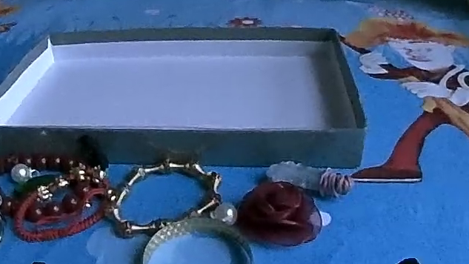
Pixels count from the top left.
(1) Grasp planning: width of the dark red fabric rose at pixel <277, 212>? In cm, please.
Solution: 4.7 centimeters
(2) At what distance from the camera does the dark red fabric rose at pixel <277, 212> appear? In cm, please.
Solution: 25.2 centimeters
